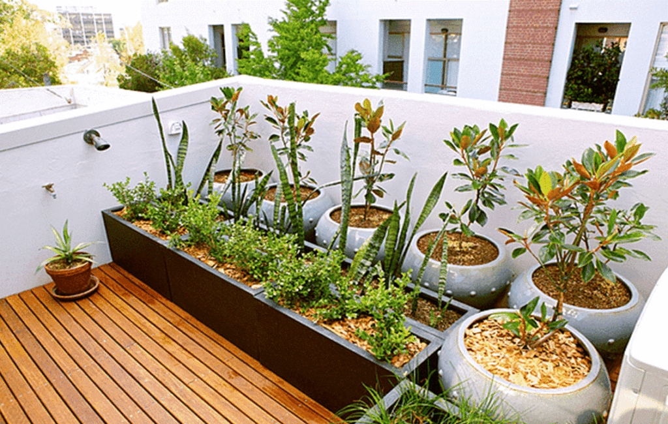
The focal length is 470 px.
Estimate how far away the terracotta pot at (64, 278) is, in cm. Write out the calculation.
Opposite edges: (43, 267), (91, 267)
Real size ≈ 33.6 cm
Size in pixels = 91 - 43 = 48 px
Depth = focal length · real size / size in pixels = 470 · 33.6 / 48 = 329.0 cm
